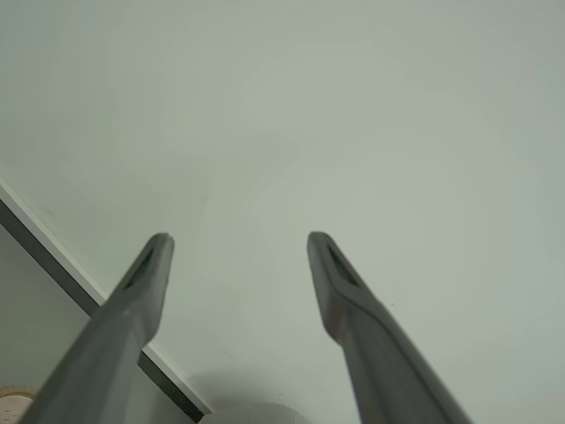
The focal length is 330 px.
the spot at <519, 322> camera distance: 81.4 centimeters
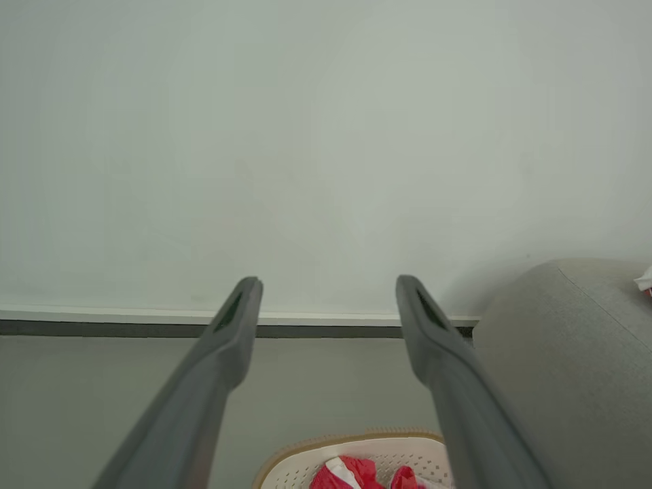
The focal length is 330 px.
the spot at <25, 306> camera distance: 53.3 centimeters
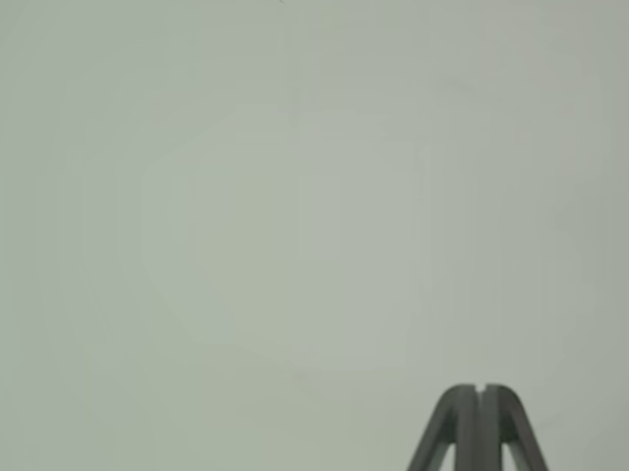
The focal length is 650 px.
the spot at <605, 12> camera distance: 47.8 centimeters
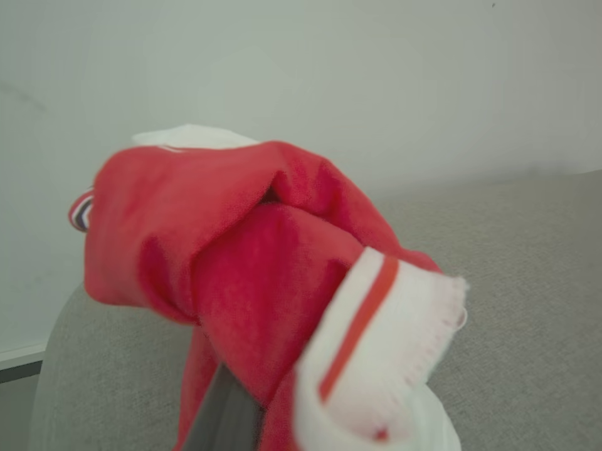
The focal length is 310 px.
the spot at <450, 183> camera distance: 52.6 centimeters
